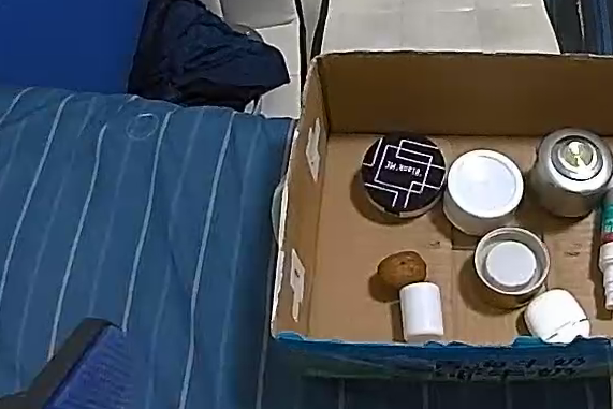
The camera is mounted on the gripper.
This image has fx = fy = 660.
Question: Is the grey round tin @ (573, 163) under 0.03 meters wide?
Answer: No

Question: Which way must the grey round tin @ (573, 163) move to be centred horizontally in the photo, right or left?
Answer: Left

